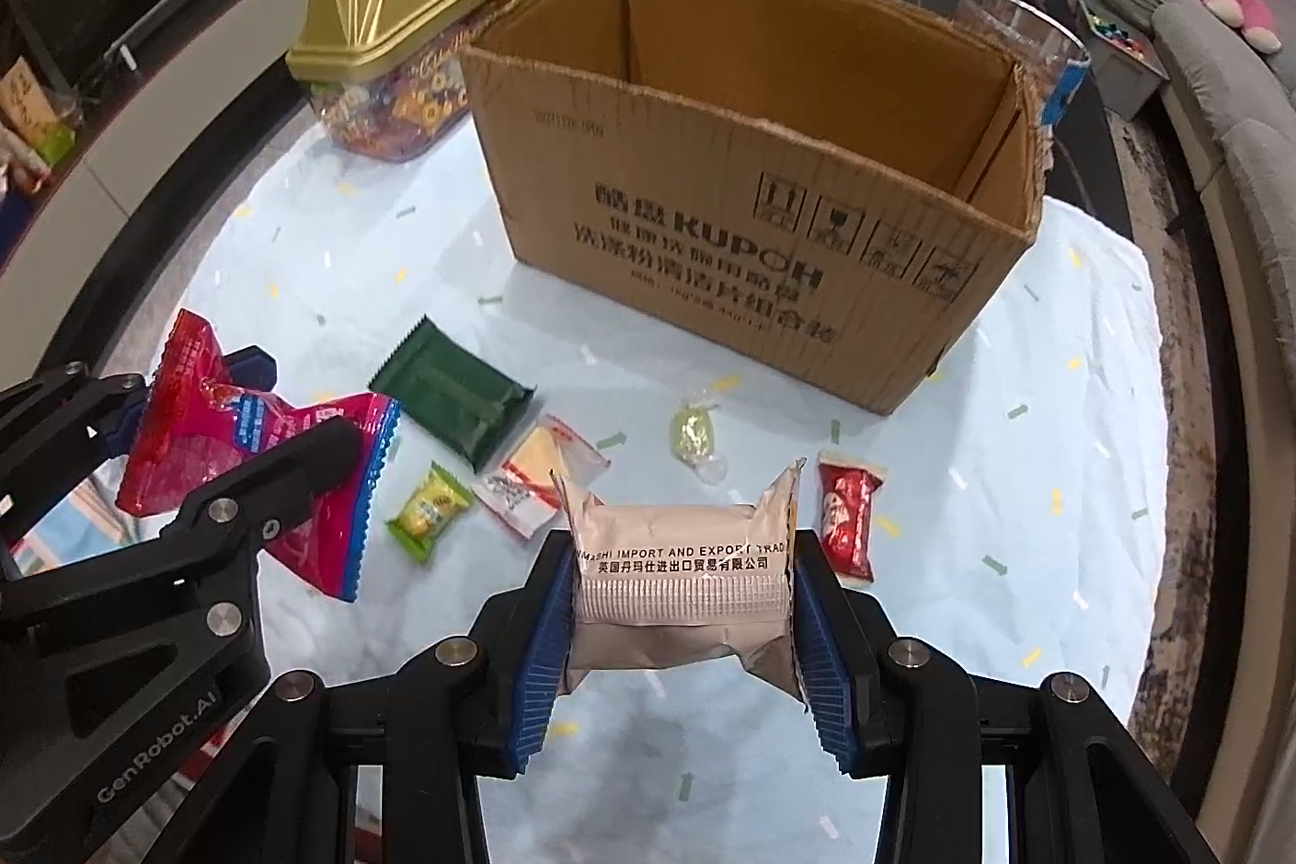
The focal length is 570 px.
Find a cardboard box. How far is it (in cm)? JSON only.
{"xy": [802, 172], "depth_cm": 17.5}
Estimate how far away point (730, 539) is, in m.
0.10
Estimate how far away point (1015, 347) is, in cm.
31.1
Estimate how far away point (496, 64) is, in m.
0.19
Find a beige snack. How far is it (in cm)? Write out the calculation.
Location: (674, 587)
Edge pixels: (577, 577), (791, 579)
Span in the image = sqrt((791 - 577)^2 + (579 - 577)^2) = 214 px
Actual span ≈ 4.0 cm
Depth = focal length * actual span / span in the image = 570 * 4.0 / 214 = 10.7 cm
